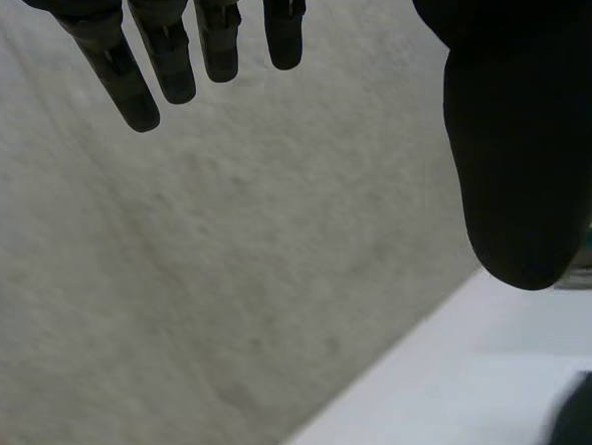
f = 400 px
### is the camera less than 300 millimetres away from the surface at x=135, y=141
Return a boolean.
False

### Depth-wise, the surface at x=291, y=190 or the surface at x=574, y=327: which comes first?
The surface at x=574, y=327.

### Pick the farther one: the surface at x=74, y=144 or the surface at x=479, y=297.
The surface at x=479, y=297.

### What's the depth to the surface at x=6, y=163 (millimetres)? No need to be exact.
~543 millimetres.

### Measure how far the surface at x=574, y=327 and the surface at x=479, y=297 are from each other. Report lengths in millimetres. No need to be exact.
~247 millimetres.

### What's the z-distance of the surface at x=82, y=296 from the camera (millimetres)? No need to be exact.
~542 millimetres.

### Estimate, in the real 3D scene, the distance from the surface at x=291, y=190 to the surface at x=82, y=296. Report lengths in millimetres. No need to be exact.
~373 millimetres.

